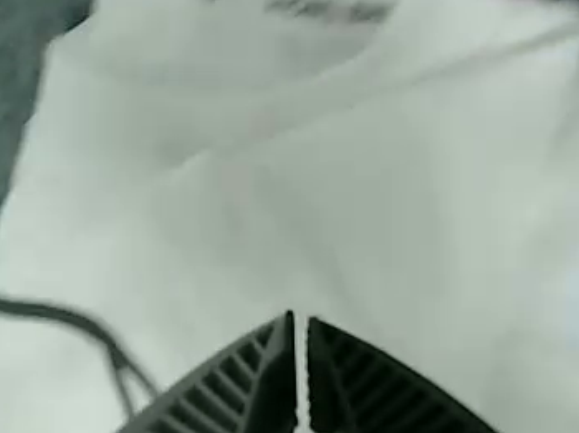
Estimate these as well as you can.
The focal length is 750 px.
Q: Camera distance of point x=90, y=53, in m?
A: Close to 0.184 m.
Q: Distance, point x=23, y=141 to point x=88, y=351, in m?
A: approx 0.055 m
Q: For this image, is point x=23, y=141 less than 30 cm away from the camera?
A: yes
